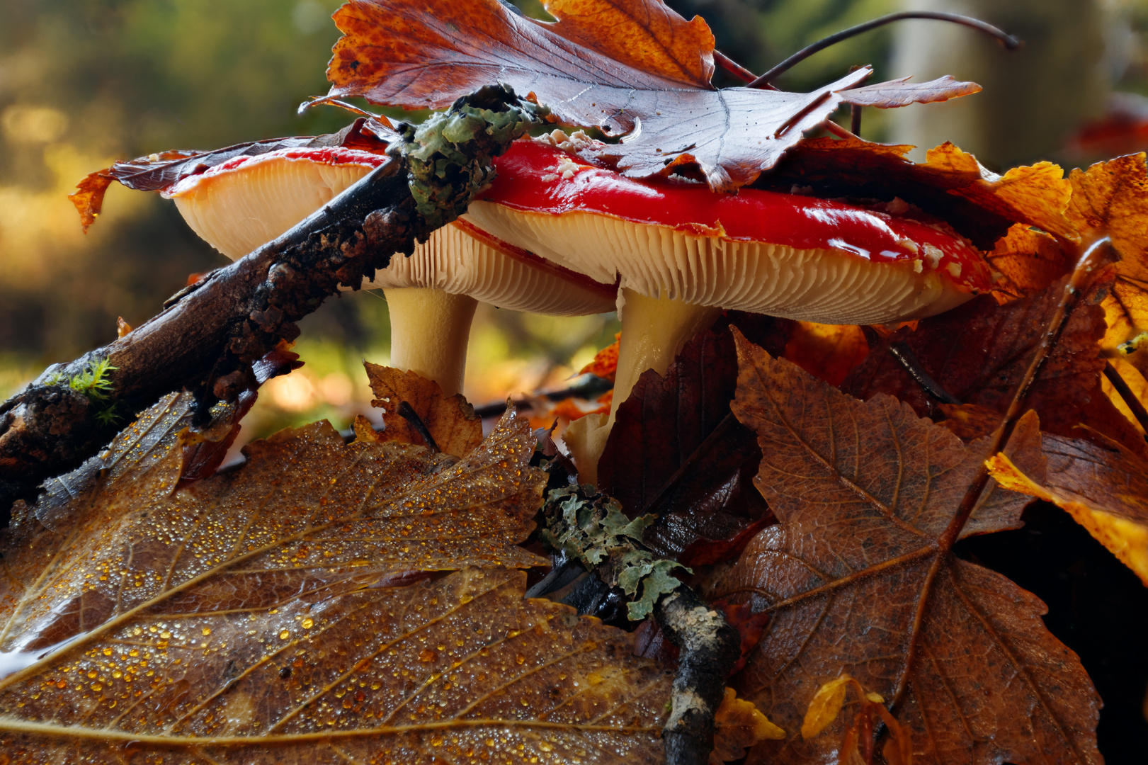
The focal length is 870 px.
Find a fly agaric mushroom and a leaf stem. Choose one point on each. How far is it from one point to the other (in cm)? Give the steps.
Fly agaric mushroom: at (717, 255), depth ≈ 15.3 cm
Leaf stem: at (874, 24), depth ≈ 19.0 cm
Difference across the image ≈ 6.9 cm
Depth difference = 19.0 − 15.3 = 3.7 cm
Straight-line distance = √(difference across the image² + depth difference²) = √(6.9² + 3.7²) = 7.8 cm
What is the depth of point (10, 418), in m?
0.135
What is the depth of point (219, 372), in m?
0.145
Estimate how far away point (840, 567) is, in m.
0.126
